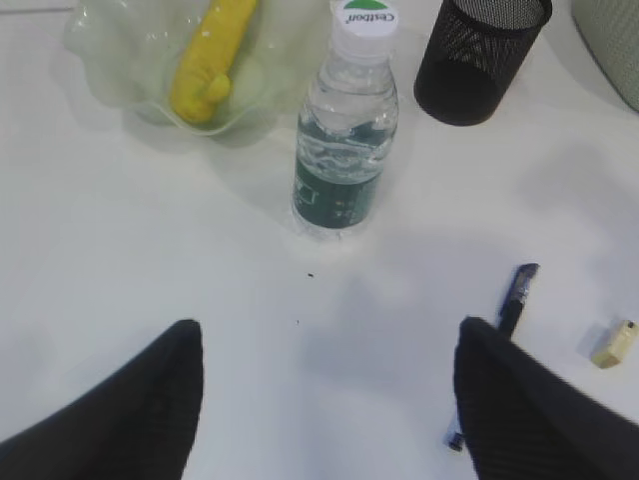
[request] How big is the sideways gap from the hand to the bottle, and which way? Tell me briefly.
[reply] Roughly 1.1 centimetres to the right.
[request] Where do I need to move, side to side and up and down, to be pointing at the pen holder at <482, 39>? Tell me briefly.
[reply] That's 11.7 centimetres to the right and 6.8 centimetres up.
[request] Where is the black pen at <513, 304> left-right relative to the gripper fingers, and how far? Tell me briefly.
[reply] About 13.5 centimetres to the right, I think.
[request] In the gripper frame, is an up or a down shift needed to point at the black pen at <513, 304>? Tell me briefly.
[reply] Move down.
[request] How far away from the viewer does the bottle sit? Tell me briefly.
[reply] Approximately 26.7 centimetres.
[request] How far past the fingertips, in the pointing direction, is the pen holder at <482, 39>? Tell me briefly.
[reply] 29.4 centimetres forward.
